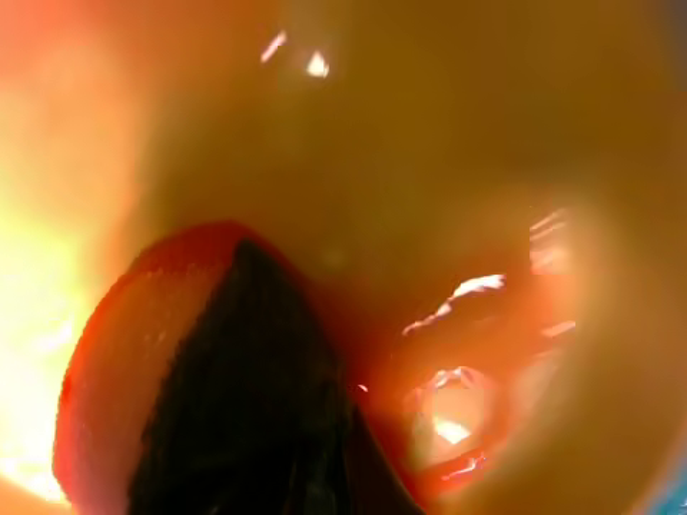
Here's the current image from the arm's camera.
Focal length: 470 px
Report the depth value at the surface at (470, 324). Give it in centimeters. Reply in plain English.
I'd estimate 9.0 centimetres.
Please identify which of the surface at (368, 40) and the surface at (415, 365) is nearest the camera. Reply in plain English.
That would be the surface at (368, 40).
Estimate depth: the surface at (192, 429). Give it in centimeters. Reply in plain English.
8.0 centimetres.
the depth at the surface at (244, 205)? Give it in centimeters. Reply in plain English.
Maybe 8.4 centimetres.
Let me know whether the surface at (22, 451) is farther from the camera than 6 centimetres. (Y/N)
Y
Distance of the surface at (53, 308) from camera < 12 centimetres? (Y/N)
Y
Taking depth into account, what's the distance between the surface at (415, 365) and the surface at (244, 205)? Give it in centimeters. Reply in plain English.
approx 4.6 centimetres
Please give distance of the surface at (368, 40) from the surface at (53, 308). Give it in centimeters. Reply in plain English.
About 8.6 centimetres.
